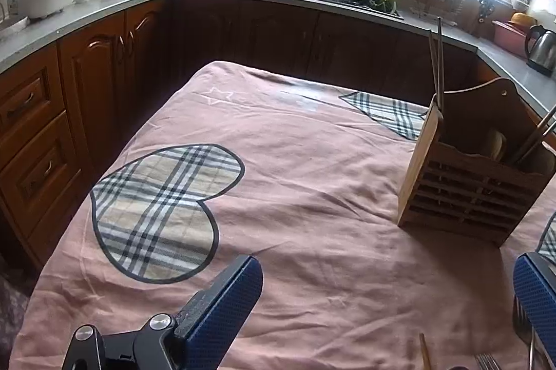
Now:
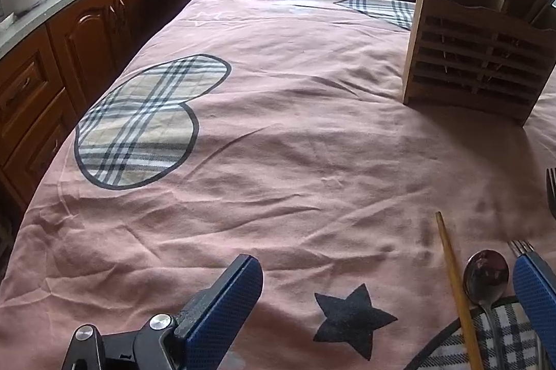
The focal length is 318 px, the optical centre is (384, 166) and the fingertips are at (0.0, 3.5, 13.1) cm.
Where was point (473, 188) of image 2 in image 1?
[451, 311]
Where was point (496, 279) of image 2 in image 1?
out of view
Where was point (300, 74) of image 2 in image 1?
[308, 186]
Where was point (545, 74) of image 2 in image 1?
[525, 208]
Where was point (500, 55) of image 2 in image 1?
[488, 194]
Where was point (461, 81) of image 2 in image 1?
[451, 212]
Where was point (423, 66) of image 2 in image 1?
[420, 199]
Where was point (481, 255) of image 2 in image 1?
out of view
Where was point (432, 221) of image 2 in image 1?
[415, 339]
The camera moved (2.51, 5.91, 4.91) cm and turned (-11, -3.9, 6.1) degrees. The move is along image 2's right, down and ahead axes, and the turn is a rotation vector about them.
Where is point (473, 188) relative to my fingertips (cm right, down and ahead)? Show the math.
Same point in image 1: (451, 311)
Lens distortion: too large to triangulate
Estimated depth ≈ 24.7 cm
Right of the camera ≈ 7.1 cm
Down from the camera ≈ 1.8 cm
From the fingertips = (right, down, depth) − fingertips = (7.1, 1.8, 24.7) − (0.0, 3.5, 13.1) = (7.1, -1.7, 11.6) cm
Between the fingers? no
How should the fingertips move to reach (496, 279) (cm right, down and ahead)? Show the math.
Same point in image 1: out of view, so can't triangulate
Estimated depth ≈ 18.5 cm
Right of the camera ≈ 7.1 cm
Down from the camera ≈ 7.2 cm
From the fingertips = (right, down, depth) − fingertips = (7.1, 7.2, 18.5) − (0.0, 3.5, 13.1) = (7.1, 3.7, 5.4) cm
Between the fingers? no
